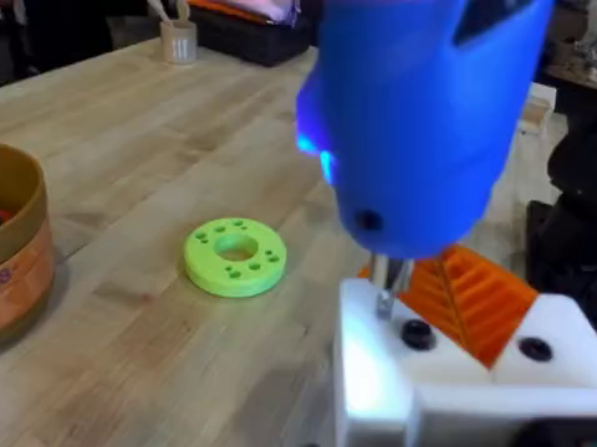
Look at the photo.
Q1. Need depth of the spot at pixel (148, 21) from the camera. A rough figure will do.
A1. 86 in

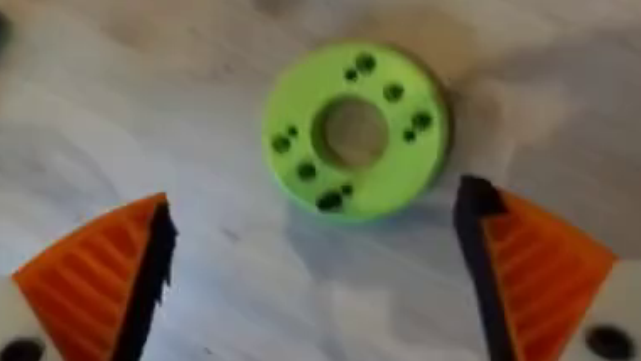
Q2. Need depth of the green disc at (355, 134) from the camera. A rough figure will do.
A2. 12 in

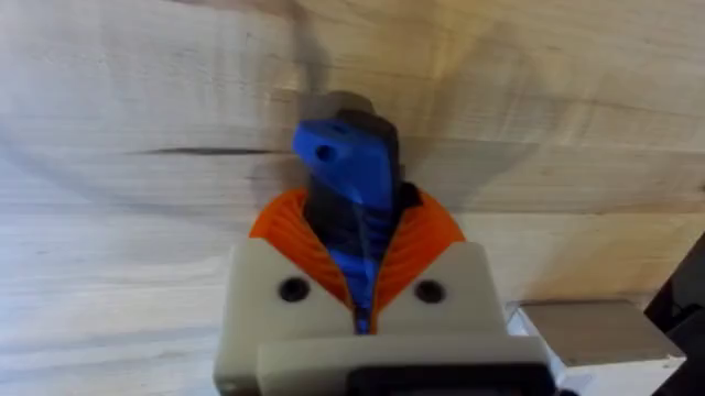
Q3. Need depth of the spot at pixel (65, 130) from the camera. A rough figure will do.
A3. 6 in

